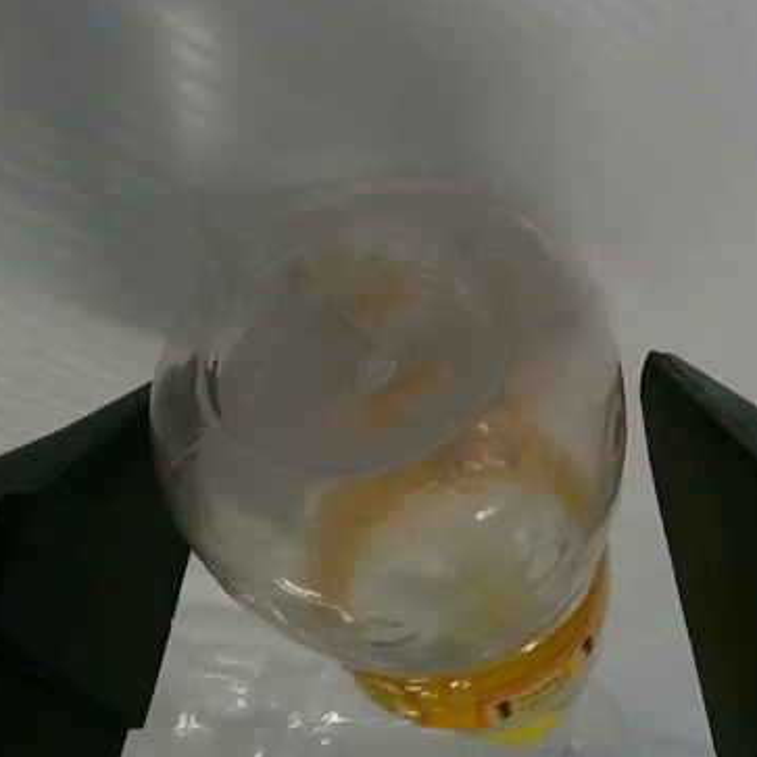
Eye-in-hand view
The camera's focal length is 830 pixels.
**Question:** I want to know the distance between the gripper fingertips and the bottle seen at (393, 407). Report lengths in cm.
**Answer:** About 3.8 cm.

